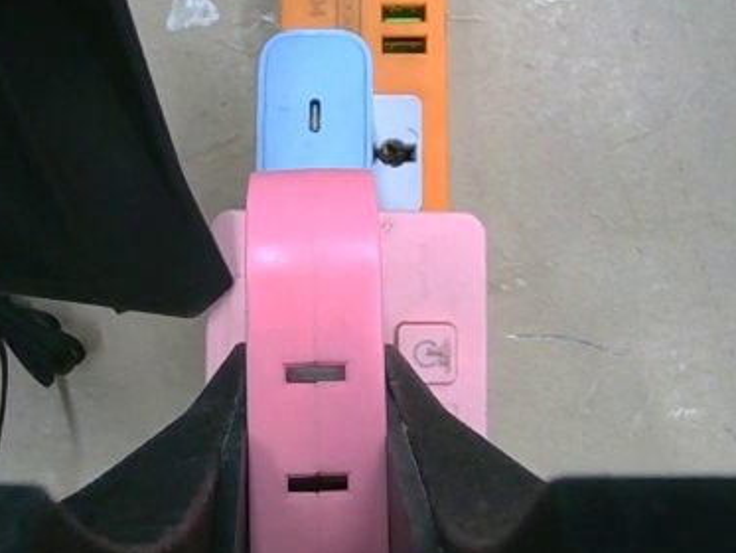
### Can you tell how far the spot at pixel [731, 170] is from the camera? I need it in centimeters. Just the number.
27.5

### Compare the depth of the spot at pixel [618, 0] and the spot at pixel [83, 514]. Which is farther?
spot at pixel [618, 0]

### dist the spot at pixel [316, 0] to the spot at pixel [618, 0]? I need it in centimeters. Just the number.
10.3

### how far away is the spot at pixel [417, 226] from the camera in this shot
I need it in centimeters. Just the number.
18.2

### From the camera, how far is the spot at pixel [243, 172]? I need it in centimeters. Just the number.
27.3

